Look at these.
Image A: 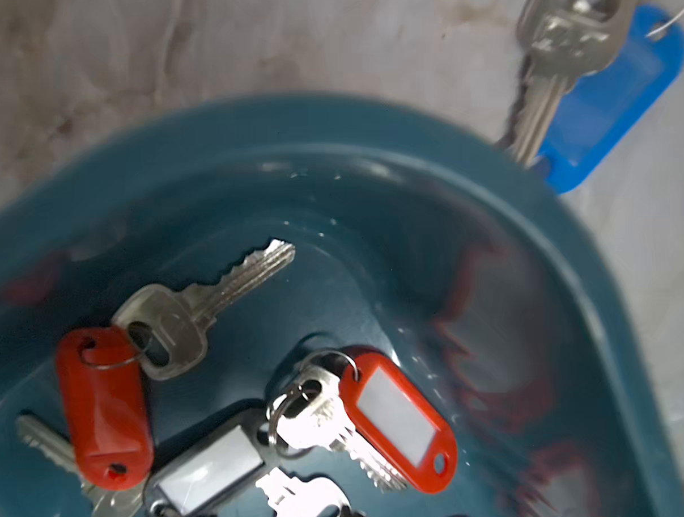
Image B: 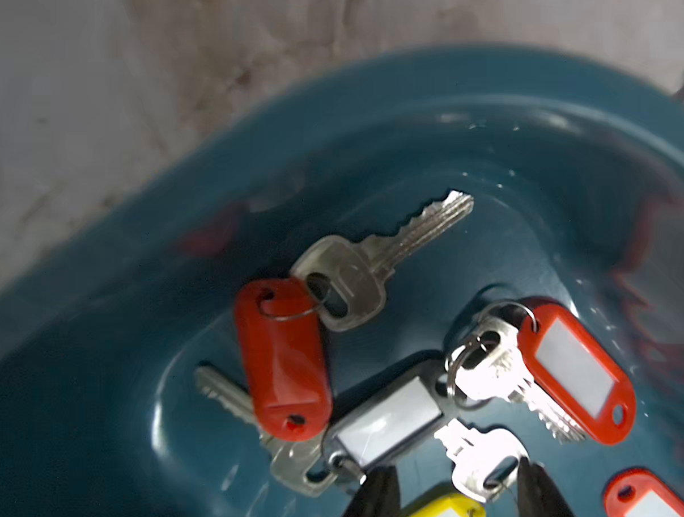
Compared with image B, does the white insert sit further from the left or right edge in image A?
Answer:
Right
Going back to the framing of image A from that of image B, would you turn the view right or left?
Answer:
Right
